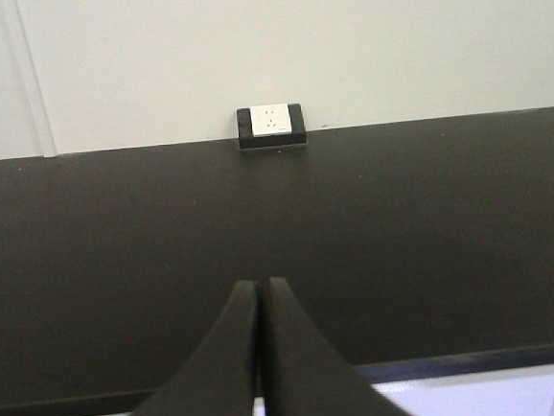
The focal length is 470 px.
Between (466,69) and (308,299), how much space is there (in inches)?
31.69

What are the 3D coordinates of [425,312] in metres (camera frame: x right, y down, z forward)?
(0.152, 0.108, 0.496)

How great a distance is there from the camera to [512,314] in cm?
48.7

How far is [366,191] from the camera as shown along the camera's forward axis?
778 millimetres

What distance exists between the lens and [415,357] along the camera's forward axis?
1.450 ft

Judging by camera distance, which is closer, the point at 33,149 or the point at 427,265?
the point at 427,265

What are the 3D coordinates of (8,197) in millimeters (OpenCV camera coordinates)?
(-498, -19, 857)

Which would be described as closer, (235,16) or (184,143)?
(235,16)

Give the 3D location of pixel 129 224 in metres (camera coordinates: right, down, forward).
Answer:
(-0.229, 0.026, 0.726)

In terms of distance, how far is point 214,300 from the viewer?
0.54m

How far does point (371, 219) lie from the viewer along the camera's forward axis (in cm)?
68.6

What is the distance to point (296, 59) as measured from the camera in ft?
3.42

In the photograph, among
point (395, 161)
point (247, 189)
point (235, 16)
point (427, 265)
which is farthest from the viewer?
point (235, 16)

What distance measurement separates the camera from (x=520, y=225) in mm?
643

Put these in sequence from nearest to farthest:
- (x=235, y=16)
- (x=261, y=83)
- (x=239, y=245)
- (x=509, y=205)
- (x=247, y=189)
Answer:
(x=239, y=245), (x=509, y=205), (x=247, y=189), (x=235, y=16), (x=261, y=83)

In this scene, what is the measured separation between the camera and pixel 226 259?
2.018 ft

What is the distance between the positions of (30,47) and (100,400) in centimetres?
83.7

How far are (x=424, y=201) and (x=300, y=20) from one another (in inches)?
20.24

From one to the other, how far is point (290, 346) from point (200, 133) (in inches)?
41.23

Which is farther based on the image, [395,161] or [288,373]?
[395,161]

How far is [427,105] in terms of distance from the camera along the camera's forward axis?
111.8cm

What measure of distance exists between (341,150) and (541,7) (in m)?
0.55

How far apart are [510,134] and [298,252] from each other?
1.992 ft
